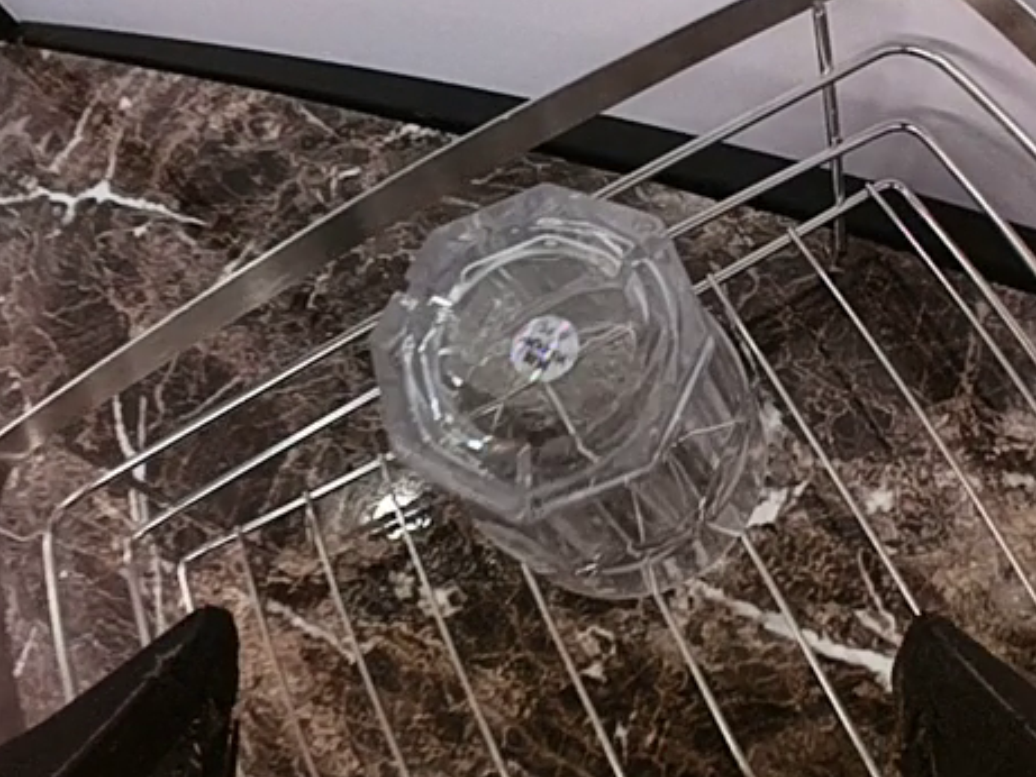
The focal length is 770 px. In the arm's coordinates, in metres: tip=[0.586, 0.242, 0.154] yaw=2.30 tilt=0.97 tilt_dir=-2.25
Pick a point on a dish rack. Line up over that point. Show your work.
Dish rack: pixel (207, 331)
Spot straight below the gripper: (679, 665)
Offset right in the picture ≈ -0.100 m
Offset up in the picture ≈ 0.074 m
Picture right, in the arm's axes = (cos(yaw), sin(yaw)) = (cos(2.30), sin(2.30)) = (-0.666, 0.746)
Picture up, in the arm's axes = (-sin(yaw), cos(yaw)) = (-0.746, -0.666)
Move = offset right × picture right + offset up × picture up = -0.100 × (-0.666, 0.746) + 0.074 × (-0.746, -0.666) = (0.011, -0.124) m
Goal = tip + move = (0.586, 0.242) + (0.011, -0.124) = (0.597, 0.118) m
Length of the move = √(0.011² + (-0.124)²) = 0.124 m
Lined up before moving (within 0.02 m)? 0.124 ≥ 0.02, so no
